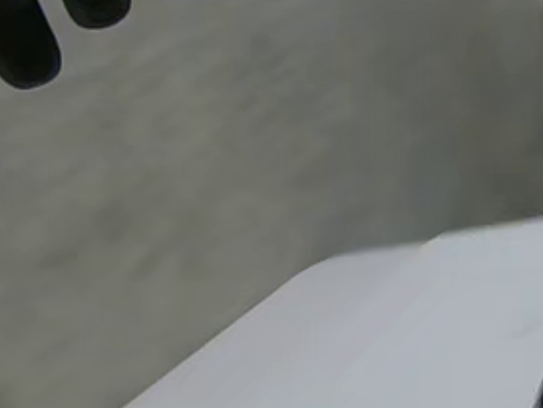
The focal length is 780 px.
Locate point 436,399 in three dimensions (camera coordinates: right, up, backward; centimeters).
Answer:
(11.1, -13.1, -50.9)

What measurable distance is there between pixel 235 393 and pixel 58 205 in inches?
9.61

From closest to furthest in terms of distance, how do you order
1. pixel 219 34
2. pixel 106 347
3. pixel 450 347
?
pixel 450 347 < pixel 106 347 < pixel 219 34

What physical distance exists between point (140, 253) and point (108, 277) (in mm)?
46

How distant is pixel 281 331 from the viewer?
77.1cm

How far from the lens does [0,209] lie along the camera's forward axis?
0.705 meters

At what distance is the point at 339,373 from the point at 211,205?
0.321 m

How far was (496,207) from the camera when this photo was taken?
1.359 m

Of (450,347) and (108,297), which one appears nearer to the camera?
(450,347)

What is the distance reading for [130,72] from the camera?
834 millimetres

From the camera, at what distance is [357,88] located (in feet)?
3.648

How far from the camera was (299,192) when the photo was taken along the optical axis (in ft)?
3.247

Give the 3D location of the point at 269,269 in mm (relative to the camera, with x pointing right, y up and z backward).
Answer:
(-1, -79, -929)

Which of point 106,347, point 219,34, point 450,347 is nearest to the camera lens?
point 450,347

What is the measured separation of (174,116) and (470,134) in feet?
2.119

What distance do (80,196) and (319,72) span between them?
41.8 centimetres

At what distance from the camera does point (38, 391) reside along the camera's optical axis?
700 mm

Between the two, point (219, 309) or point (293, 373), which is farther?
point (219, 309)

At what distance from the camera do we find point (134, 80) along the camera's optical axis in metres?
0.834

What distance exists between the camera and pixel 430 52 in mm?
1272

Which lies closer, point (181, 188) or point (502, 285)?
point (502, 285)

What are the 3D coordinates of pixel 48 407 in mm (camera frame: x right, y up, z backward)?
(-198, -182, -703)

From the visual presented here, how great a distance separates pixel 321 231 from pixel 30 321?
417mm
